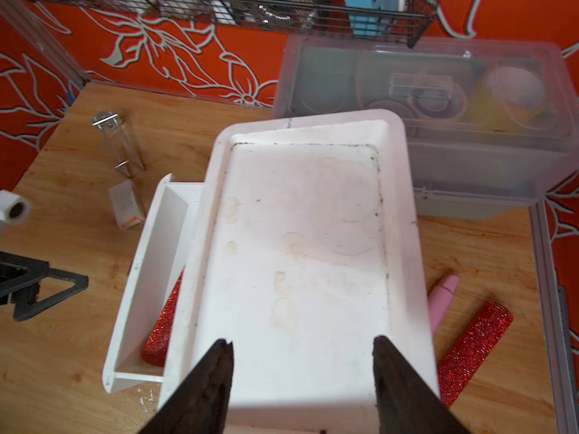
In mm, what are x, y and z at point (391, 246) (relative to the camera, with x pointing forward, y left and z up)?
(211, -91, -24)

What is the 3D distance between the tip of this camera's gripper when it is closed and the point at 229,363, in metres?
0.030

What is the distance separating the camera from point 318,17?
0.272 metres

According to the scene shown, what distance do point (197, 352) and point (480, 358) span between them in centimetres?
40.8

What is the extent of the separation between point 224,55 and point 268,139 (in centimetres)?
37.4

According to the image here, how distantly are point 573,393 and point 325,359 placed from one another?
515 millimetres

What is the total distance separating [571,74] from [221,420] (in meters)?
0.657

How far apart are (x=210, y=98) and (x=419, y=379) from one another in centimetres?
70.9

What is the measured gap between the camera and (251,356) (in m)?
0.201

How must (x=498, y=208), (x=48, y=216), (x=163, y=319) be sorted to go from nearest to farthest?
(x=163, y=319) < (x=498, y=208) < (x=48, y=216)

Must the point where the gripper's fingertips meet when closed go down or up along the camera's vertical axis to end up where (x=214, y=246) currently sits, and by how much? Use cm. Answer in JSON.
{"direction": "up", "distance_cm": 2.3}

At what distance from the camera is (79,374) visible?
0.440 m

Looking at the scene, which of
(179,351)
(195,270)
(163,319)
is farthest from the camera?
(163,319)

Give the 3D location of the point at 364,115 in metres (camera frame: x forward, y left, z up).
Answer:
(0.240, -0.076, 0.096)

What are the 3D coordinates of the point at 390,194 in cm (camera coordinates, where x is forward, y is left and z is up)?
(22.0, -9.4, 2.0)

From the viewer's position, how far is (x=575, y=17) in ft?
1.053

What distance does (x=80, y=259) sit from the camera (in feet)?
1.690

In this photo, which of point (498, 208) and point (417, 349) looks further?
point (498, 208)

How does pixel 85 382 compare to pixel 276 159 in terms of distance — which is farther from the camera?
pixel 85 382

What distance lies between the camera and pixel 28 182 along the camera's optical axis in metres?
0.593

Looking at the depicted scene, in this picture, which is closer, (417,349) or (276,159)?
(417,349)

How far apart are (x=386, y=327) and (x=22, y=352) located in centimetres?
62.5

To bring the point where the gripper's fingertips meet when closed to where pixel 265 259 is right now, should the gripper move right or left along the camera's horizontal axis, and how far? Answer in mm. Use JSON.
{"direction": "left", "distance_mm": 28}

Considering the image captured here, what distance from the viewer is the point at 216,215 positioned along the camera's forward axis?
0.817 ft

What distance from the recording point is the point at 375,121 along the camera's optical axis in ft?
0.769

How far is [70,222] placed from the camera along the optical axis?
0.548m

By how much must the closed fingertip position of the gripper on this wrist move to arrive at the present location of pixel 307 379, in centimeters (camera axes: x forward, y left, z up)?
(9.5, -0.8, -6.9)
